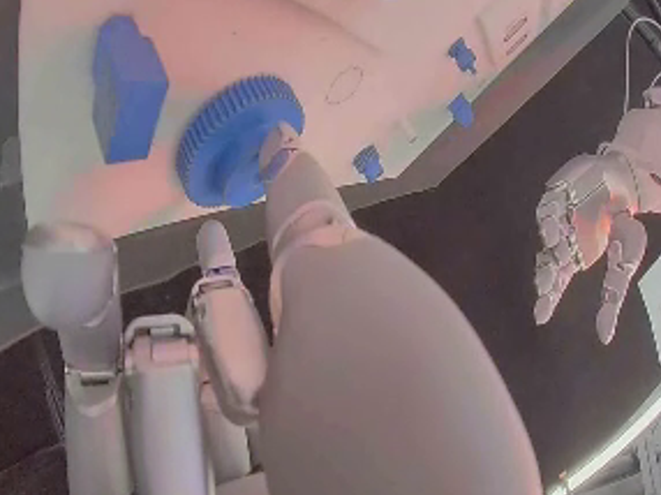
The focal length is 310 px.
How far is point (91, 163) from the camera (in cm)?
9.6
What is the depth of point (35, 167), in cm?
7.9
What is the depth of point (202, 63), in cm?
9.3
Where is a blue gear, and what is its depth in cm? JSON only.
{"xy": [239, 139], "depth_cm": 11.7}
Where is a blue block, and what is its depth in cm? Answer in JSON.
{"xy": [128, 82], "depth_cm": 5.5}
